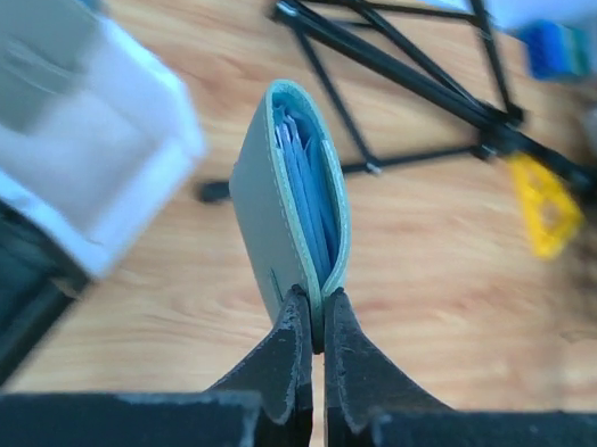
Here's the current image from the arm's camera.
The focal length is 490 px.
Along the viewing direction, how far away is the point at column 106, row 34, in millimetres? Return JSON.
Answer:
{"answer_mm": 295}
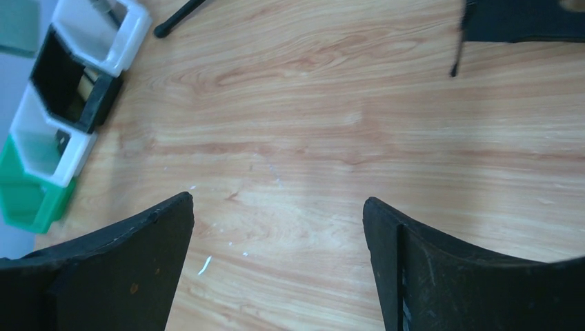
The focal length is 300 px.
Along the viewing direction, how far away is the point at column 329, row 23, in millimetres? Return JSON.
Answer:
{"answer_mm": 325}
